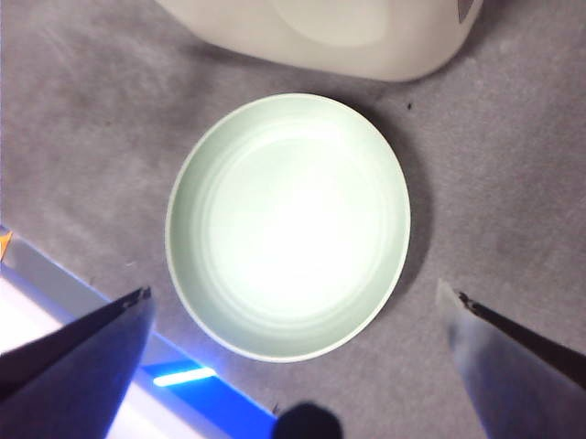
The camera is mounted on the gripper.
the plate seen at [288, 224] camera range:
12.9 inches
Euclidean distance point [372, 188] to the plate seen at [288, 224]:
2.8 inches
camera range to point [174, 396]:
13.9 inches
